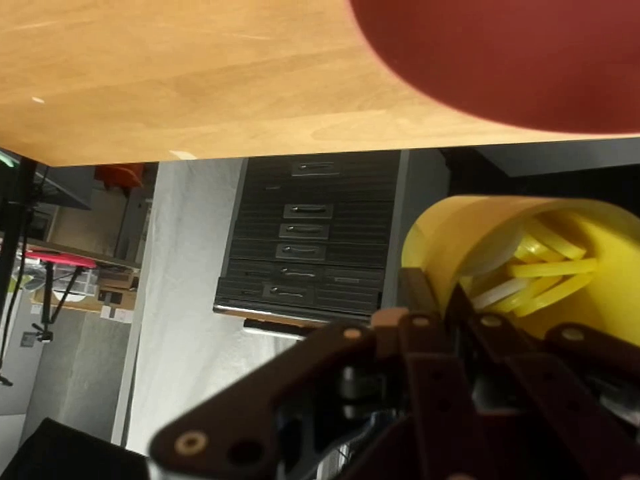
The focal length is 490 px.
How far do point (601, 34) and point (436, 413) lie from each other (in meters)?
0.197

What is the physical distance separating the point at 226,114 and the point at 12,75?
0.172m

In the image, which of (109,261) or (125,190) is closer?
(109,261)

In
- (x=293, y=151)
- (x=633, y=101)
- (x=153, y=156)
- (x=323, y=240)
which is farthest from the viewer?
(x=323, y=240)

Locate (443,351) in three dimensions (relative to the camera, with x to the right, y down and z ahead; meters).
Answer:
(0.027, 0.025, 0.108)

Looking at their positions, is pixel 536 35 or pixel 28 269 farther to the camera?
pixel 28 269

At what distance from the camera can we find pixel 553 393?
9.1 centimetres

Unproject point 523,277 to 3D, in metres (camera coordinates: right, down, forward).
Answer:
(0.080, 0.015, 0.189)

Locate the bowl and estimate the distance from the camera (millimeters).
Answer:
[560, 61], 216 millimeters

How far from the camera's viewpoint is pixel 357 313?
1.484 metres

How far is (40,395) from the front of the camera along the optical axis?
4.410 meters

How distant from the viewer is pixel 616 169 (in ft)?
5.377

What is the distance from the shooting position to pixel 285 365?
4.24 inches

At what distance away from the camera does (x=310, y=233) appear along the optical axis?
1.658 metres

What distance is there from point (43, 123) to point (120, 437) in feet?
5.274

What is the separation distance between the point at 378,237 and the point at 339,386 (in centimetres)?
142.6

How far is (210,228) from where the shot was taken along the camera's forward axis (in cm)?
205.7

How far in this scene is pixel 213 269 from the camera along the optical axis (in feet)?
6.894
